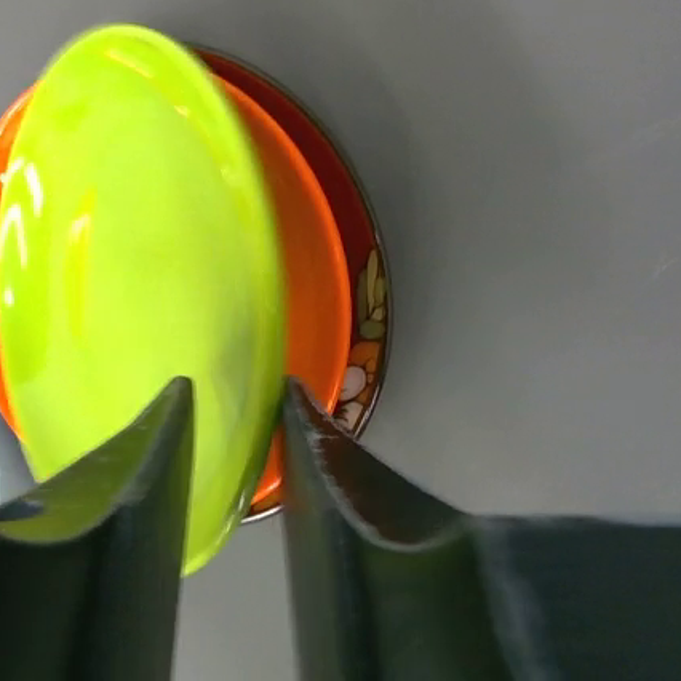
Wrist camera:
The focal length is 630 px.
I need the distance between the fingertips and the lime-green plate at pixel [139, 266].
50 mm
